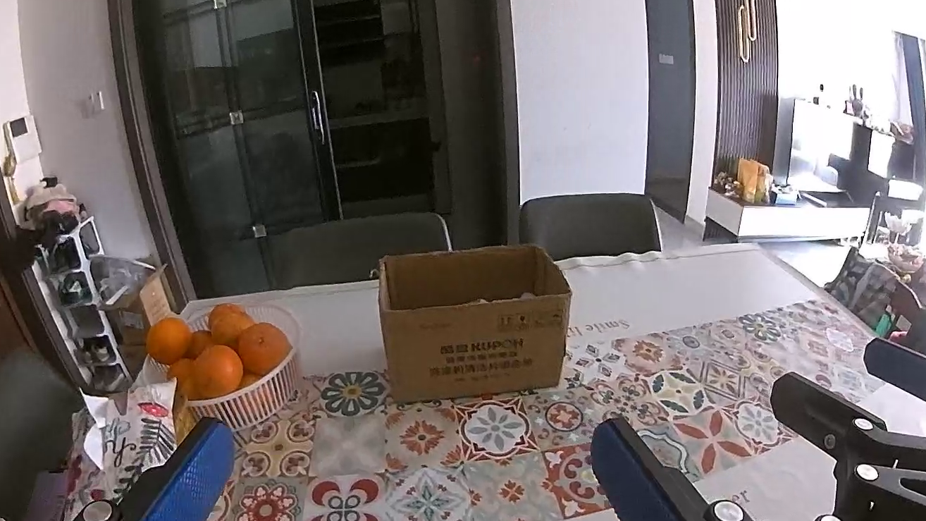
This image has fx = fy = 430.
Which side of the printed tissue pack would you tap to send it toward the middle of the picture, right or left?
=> Left.
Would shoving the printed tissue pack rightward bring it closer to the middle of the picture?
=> Yes.
